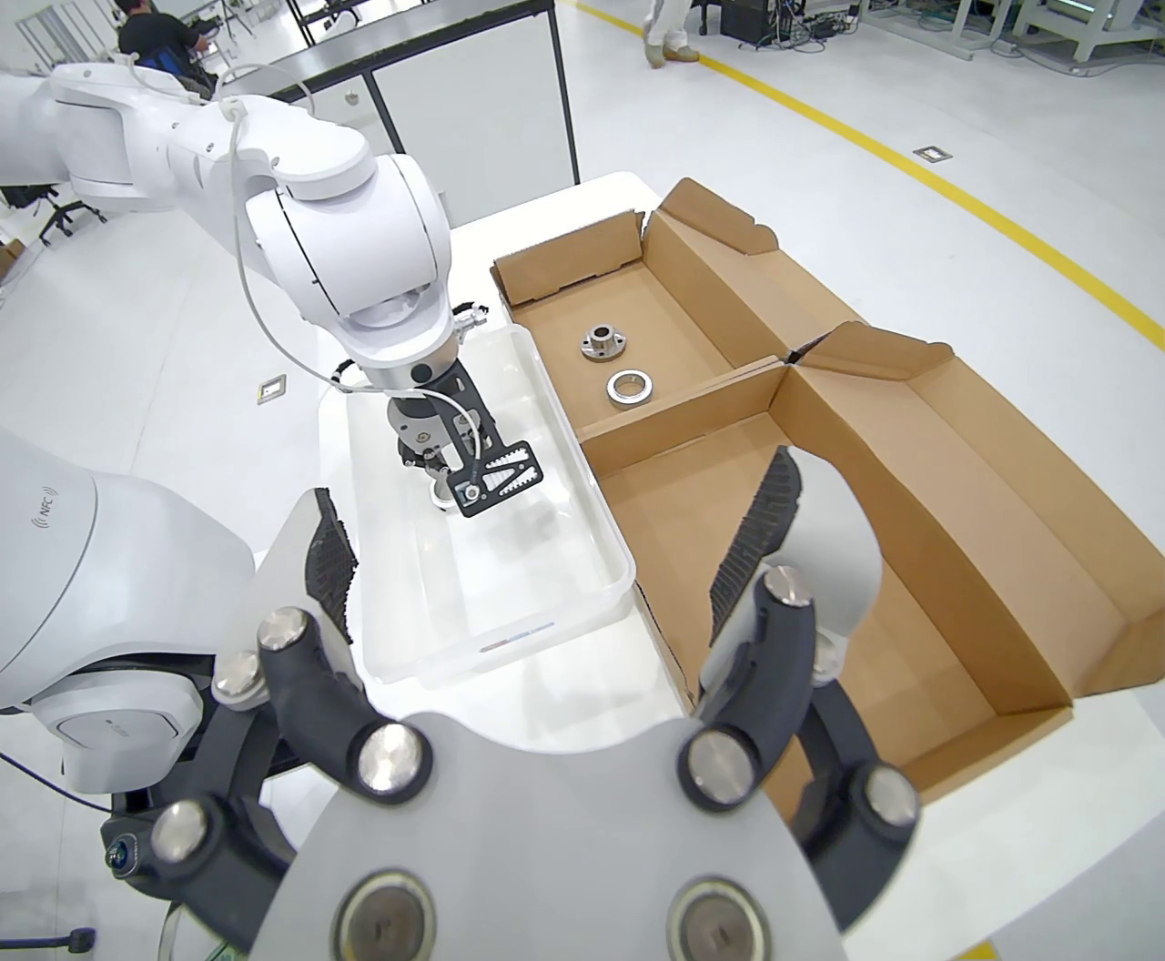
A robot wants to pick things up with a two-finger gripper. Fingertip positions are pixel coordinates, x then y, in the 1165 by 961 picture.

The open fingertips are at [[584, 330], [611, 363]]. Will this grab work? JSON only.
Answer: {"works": true}

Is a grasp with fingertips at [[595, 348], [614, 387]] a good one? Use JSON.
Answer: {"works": false, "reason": "finger_hits_object"}

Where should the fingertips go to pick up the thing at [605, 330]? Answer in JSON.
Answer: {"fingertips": [[570, 347], [636, 337]]}

